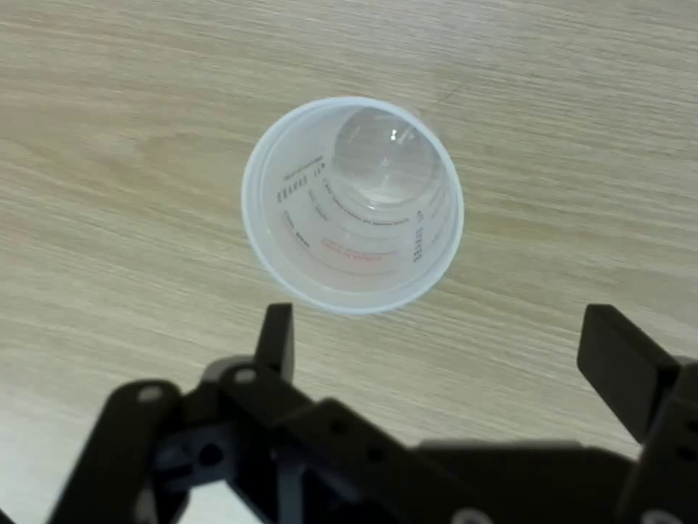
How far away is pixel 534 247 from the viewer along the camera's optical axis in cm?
32.1

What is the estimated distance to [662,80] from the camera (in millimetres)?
275

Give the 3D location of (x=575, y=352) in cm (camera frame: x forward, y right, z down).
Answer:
(34.2, 14.4, 5.7)

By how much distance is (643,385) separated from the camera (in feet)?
0.428

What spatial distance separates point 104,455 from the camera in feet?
0.290

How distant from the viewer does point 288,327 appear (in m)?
0.138

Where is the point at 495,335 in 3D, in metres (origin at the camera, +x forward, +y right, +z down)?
(0.347, 0.095, 0.047)

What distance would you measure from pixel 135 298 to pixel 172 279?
0.119 ft

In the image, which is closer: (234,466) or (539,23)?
(234,466)

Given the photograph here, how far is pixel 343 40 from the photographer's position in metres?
0.294

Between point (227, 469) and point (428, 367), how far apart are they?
26.5 cm

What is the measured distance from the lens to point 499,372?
0.357 m

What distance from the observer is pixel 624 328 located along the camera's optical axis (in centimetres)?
14.2

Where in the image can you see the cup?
[359, 269]

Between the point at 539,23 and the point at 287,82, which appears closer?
the point at 539,23

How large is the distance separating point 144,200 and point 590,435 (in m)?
0.339

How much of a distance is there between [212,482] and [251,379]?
2.5 cm

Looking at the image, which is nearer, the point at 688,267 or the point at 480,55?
the point at 480,55
